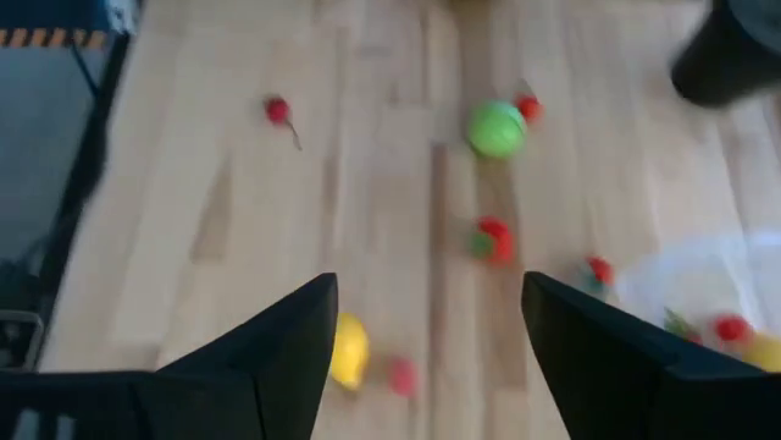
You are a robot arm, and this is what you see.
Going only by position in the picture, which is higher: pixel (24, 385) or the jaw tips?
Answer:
the jaw tips
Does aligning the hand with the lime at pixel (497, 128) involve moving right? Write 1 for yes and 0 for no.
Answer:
1
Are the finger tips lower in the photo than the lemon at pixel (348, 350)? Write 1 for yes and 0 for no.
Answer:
0
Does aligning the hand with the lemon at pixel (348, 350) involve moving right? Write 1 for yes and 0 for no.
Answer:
0
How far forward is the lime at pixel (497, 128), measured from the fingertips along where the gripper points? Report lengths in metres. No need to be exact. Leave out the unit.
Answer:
0.27
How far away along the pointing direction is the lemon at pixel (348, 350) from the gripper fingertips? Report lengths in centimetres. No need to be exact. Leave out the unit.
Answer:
15
